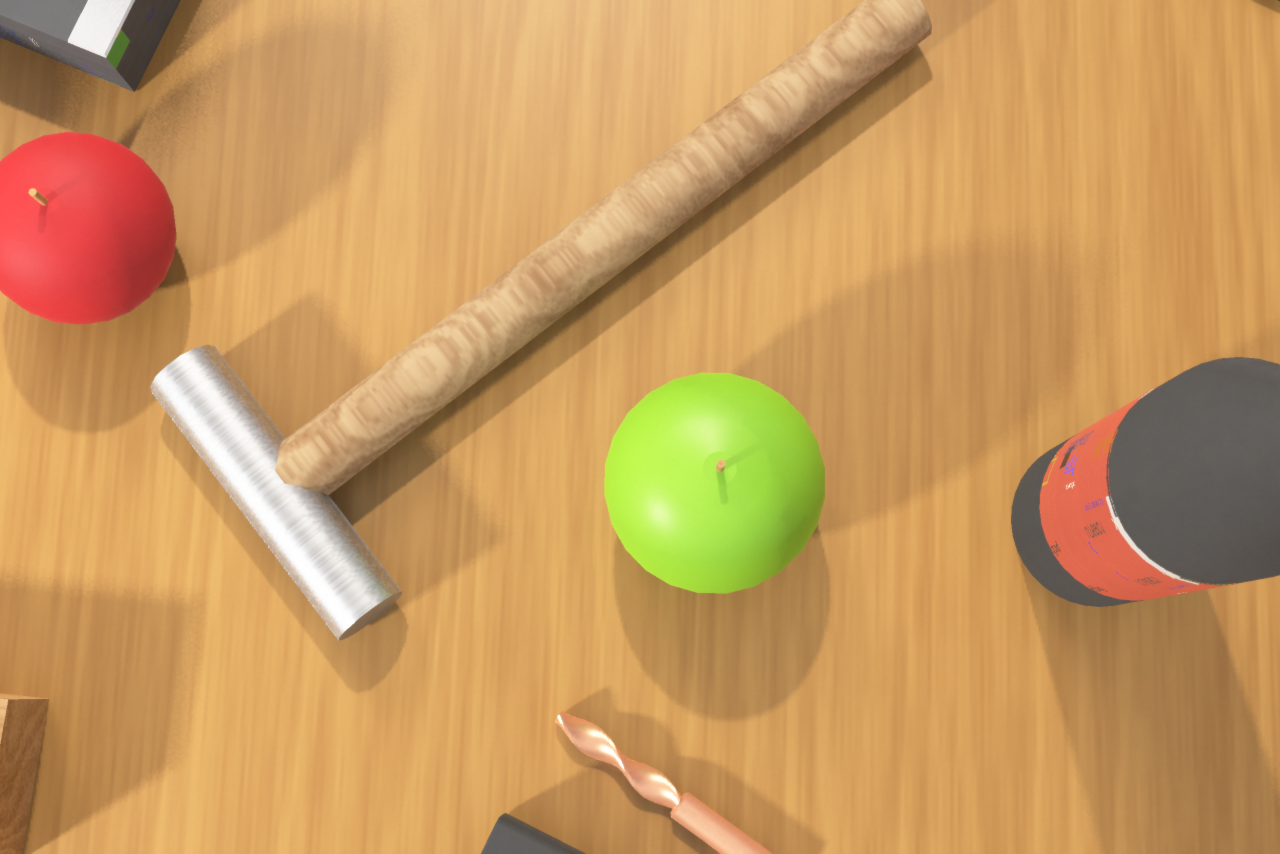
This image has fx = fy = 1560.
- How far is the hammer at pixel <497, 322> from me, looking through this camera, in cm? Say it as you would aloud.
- fifty-four centimetres
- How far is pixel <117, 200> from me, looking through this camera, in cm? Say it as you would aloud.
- fifty-one centimetres
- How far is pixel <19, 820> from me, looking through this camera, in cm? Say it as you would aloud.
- fifty-three centimetres
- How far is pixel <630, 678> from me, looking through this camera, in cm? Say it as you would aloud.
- fifty-four centimetres
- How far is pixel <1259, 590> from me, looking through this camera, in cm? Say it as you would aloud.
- fifty-five centimetres
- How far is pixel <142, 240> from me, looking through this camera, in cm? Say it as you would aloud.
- fifty-two centimetres
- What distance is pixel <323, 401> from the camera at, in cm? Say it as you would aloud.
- fifty-six centimetres
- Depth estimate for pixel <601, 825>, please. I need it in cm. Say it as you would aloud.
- fifty-three centimetres
